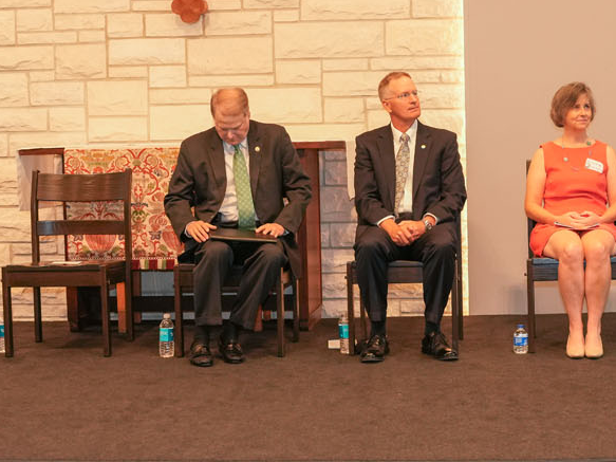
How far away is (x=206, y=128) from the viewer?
5705 millimetres

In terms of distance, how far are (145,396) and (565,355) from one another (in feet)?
5.72

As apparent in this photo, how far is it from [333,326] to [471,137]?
1167 millimetres

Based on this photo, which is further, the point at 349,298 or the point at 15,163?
the point at 15,163

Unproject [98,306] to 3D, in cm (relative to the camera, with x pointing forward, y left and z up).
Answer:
(576, 103, -36)

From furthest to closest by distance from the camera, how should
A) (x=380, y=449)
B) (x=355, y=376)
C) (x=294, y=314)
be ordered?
(x=294, y=314) > (x=355, y=376) > (x=380, y=449)

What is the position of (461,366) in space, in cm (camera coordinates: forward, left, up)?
(459, -61, -53)

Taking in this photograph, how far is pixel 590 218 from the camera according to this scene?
4.79m

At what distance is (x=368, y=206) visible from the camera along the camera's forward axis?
196 inches

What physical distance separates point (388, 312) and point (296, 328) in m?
0.87

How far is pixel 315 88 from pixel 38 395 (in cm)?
225

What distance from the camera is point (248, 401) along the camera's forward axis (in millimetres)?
4103

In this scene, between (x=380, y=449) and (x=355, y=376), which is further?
(x=355, y=376)

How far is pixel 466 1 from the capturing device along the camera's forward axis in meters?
5.66

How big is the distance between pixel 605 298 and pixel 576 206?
44 cm

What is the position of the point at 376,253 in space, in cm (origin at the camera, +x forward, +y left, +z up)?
(480, -29, -9)

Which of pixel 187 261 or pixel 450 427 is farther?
pixel 187 261

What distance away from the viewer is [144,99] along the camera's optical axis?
19.3ft

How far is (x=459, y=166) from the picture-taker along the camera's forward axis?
505 centimetres

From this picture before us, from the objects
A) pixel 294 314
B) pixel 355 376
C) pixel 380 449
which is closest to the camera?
pixel 380 449

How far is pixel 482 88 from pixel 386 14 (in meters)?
0.61

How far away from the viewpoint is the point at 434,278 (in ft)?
15.8

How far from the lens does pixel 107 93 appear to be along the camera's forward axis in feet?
19.3
